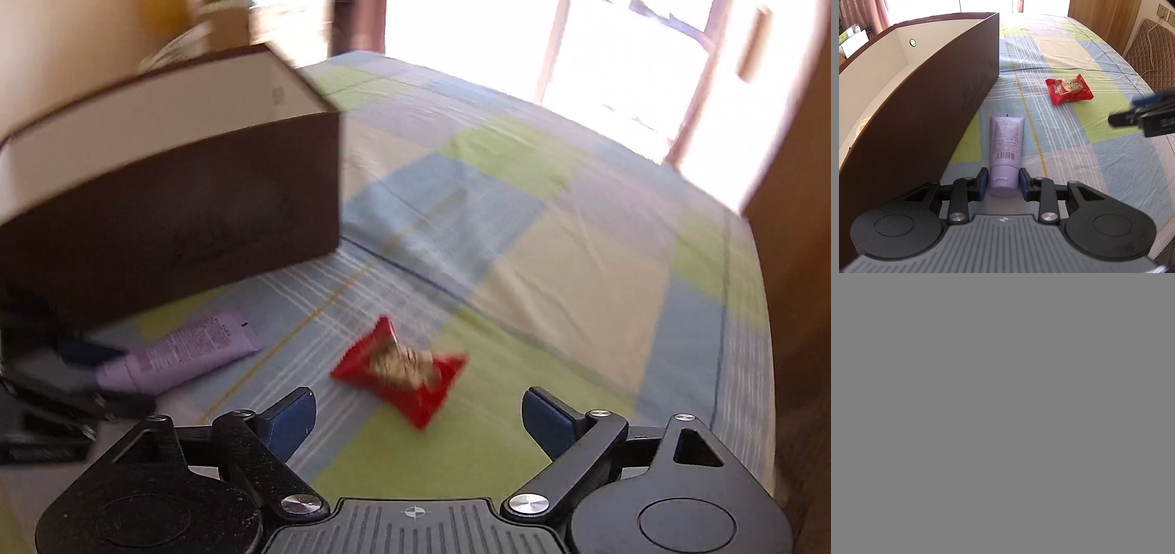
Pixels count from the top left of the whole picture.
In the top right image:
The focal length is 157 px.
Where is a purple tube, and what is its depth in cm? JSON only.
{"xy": [1006, 142], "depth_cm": 15.6}
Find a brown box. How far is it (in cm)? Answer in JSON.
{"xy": [927, 109], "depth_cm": 11.3}
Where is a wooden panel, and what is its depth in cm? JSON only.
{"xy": [1103, 18], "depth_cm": 54.0}
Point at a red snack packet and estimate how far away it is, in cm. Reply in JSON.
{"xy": [1068, 89], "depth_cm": 21.9}
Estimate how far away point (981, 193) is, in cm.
10.4
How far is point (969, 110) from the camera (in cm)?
19.9
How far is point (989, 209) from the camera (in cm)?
15.1
